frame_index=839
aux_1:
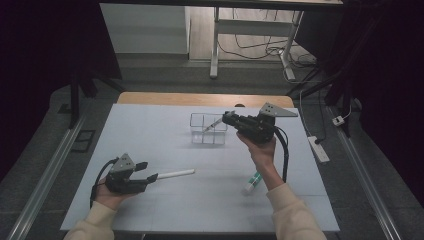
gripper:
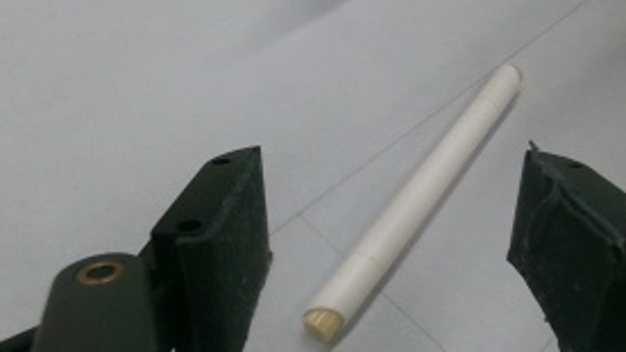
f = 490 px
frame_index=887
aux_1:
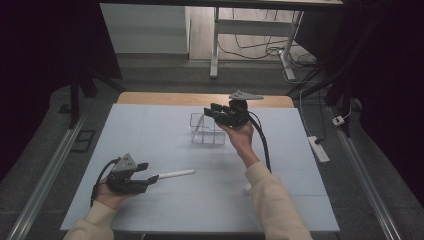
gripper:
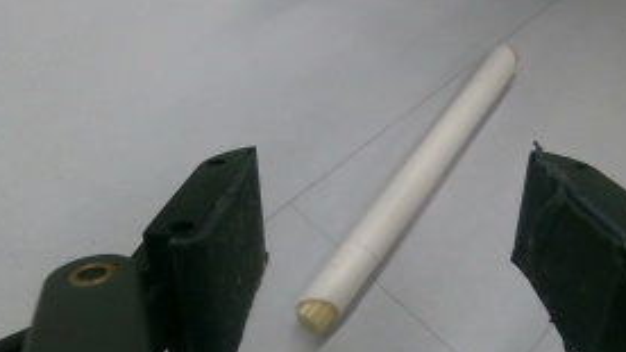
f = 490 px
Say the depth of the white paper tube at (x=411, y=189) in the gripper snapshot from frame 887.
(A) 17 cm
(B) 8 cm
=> (A) 17 cm
